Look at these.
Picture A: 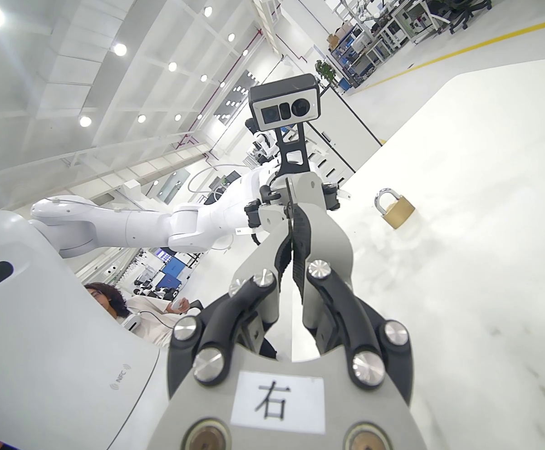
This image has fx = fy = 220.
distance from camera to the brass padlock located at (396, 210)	32 cm
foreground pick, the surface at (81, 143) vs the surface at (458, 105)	the surface at (458, 105)
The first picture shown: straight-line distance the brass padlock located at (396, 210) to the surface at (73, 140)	513 cm
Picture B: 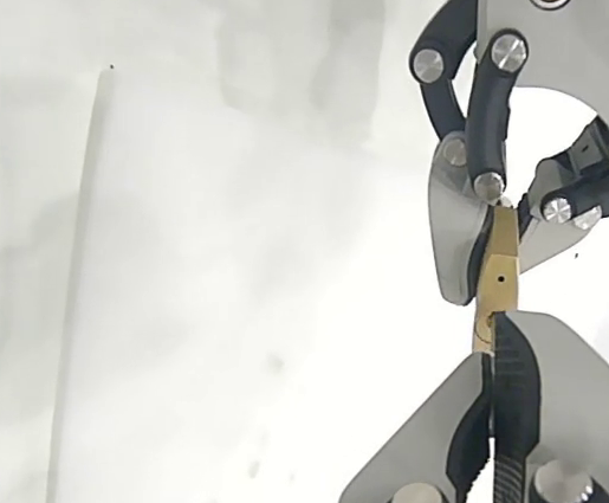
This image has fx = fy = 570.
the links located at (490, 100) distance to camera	14 cm
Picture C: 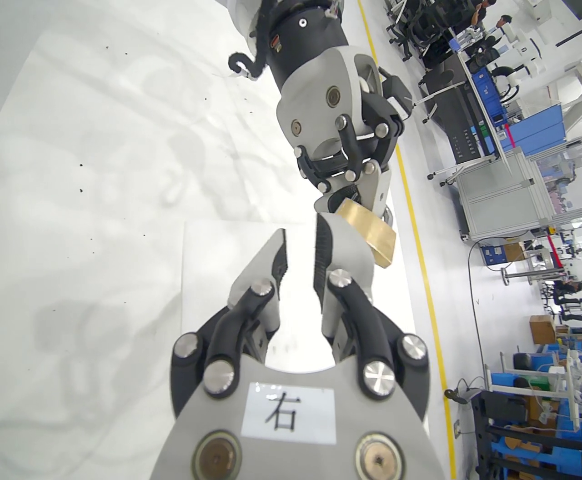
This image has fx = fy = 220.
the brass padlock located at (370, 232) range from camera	15 cm
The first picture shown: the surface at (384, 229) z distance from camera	36 cm
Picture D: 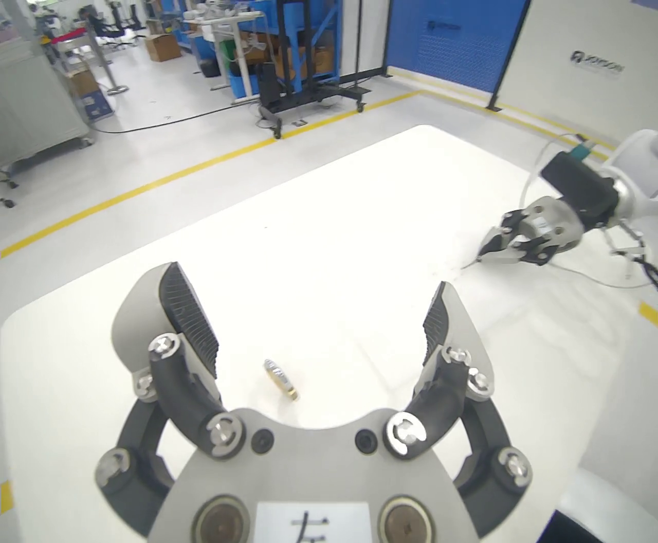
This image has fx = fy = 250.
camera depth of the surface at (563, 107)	204 cm
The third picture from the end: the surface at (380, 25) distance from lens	23 cm
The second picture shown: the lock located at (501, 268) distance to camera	15 cm
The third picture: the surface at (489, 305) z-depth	257 cm
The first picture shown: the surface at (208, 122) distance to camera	610 cm
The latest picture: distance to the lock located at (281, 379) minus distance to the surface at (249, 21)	-204 cm
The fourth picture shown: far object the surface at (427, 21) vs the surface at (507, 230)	the surface at (427, 21)
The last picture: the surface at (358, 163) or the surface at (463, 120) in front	the surface at (358, 163)
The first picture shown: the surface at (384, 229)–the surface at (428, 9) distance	506 cm
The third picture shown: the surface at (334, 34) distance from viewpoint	14 cm
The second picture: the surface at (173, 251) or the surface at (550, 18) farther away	the surface at (173, 251)
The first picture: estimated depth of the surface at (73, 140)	356 cm
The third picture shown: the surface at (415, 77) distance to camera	339 cm
